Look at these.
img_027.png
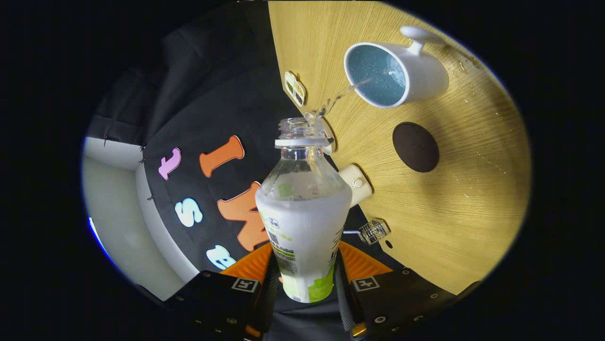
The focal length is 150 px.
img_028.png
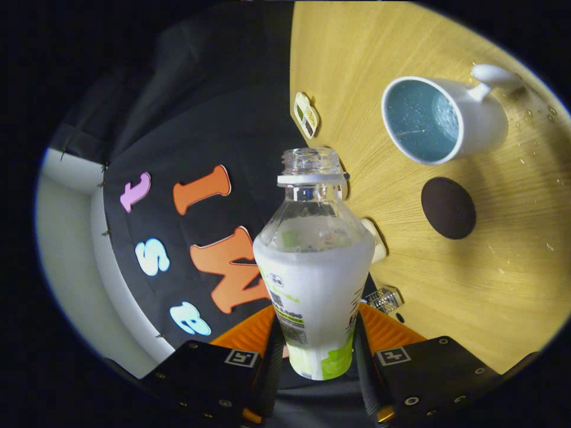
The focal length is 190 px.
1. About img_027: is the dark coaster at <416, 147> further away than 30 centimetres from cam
Nope.
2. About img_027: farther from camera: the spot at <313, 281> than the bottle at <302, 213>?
Yep.
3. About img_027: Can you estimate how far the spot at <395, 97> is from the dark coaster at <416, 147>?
approx 12.3 centimetres
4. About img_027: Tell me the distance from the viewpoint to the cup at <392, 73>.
The camera is 12.1 centimetres from the cup at <392, 73>.
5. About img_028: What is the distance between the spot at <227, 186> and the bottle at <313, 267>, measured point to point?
Approximately 78.6 centimetres.
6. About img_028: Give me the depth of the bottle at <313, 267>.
Maybe 7.0 centimetres.
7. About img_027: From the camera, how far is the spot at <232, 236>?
Depth: 72.1 centimetres.
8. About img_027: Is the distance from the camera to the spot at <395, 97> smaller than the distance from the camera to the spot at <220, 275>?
Nope.
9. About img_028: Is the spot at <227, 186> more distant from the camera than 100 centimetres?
Nope.
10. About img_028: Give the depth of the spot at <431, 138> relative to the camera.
Somewhere near 11.4 centimetres.
